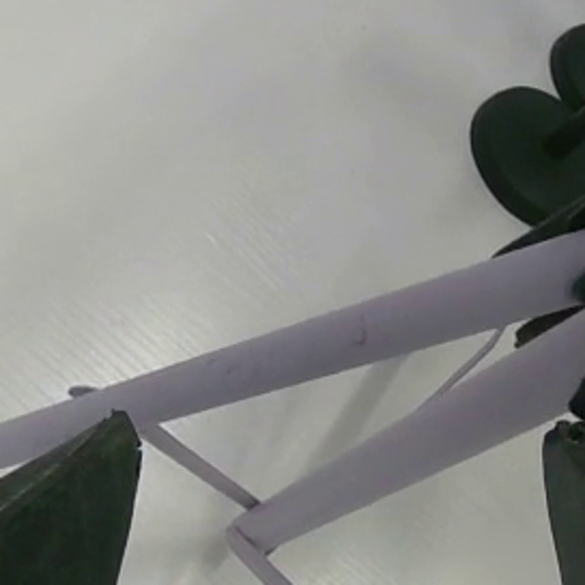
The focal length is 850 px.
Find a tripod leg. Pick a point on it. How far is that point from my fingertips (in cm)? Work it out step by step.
Where the fingertips would meet: pixel (343, 443), depth ≈ 14.9 cm
Tripod leg: pixel (530, 386), depth ≈ 20.3 cm
Ahead = object depth - fingertip depth = 20.3 - 14.9 = 5.4 cm
Right of the fingertips ≈ 4.2 cm
Down from the fingertips ≈ -0.7 cm
Straight-line distance = √(ahead² + right² + down²) = √(5.4² + 4.2² + (-0.7)²) = 6.9 cm
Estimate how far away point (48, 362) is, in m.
0.37
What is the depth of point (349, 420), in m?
0.44
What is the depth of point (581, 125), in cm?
55.0
